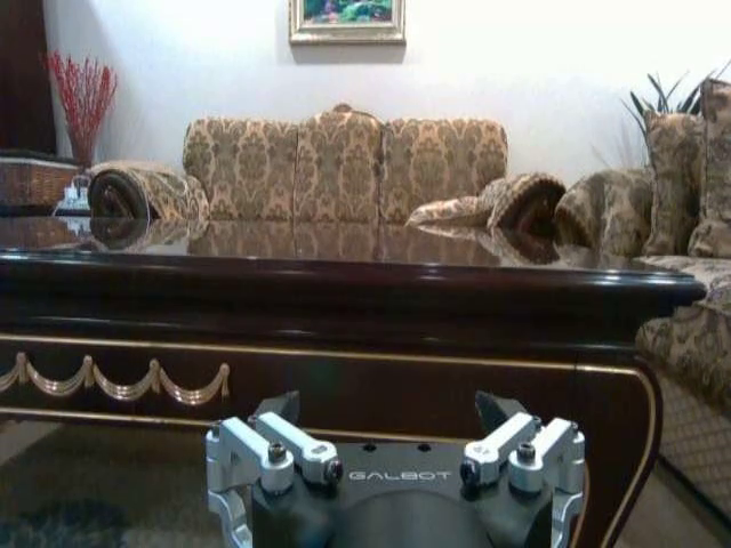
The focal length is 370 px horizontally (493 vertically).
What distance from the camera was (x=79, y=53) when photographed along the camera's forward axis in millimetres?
2641

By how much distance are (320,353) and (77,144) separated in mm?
2837

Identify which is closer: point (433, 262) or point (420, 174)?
point (433, 262)

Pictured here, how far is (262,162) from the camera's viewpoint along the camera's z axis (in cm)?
230.6

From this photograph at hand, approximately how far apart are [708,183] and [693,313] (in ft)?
1.39

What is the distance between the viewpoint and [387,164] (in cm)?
224.0

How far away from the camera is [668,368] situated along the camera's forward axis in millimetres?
978

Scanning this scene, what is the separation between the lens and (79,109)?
8.224 ft

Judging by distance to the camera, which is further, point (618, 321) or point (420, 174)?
point (420, 174)

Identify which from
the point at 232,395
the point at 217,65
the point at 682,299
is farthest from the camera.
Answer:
the point at 217,65

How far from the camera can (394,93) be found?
249.8 cm

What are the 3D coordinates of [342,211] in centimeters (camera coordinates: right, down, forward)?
(-16.0, -30.2, 223.5)

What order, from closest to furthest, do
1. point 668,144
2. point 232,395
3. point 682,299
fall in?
point 682,299
point 232,395
point 668,144

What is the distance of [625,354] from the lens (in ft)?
1.75

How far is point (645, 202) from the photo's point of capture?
1.26 meters

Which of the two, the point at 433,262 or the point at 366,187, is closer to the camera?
the point at 433,262

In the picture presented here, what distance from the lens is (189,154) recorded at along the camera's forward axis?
234.4cm

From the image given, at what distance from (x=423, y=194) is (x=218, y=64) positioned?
1596mm

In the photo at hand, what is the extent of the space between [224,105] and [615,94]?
260.8cm

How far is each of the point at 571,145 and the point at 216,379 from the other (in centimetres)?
256.7

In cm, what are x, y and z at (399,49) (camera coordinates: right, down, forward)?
(20.2, -114.0, 246.6)

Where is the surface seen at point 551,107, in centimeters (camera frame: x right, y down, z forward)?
(119.4, -83.9, 242.8)

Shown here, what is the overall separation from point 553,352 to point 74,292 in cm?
72.2
